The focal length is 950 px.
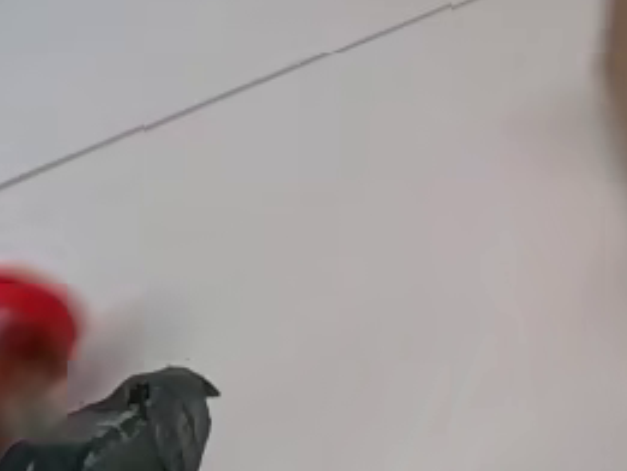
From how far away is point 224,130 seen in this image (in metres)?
0.319

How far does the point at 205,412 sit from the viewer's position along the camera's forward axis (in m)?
0.106

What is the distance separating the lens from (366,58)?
0.332 metres

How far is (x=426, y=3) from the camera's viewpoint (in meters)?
0.350

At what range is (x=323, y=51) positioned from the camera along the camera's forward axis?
0.341 meters

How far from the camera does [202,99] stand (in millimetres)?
335

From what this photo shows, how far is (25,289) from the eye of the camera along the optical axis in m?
0.228

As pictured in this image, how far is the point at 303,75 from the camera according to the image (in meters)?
0.332
